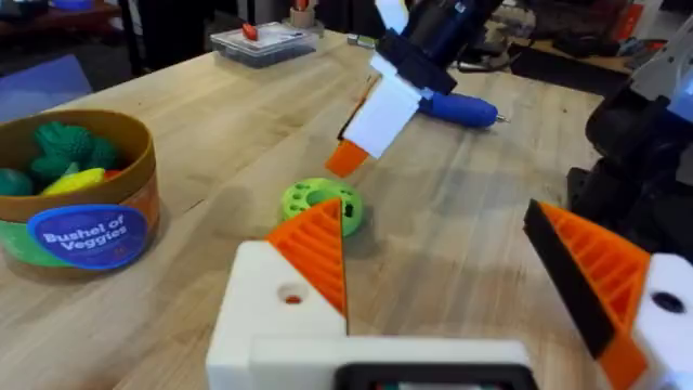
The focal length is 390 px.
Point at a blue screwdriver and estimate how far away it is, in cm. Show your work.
Pixel: (458, 108)
Opposite edges: (460, 124), (467, 96)
Size in pixels = √((467 - 460)² + (124 - 96)²) = 29 px
True size ≈ 4.4 cm
Depth = focal length · true size / size in pixels = 390 · 4.4 / 29 = 59.2 cm
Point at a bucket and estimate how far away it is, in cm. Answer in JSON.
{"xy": [82, 229], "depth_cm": 29.5}
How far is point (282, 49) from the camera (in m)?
0.79
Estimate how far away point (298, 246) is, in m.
0.13
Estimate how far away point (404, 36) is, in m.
0.30
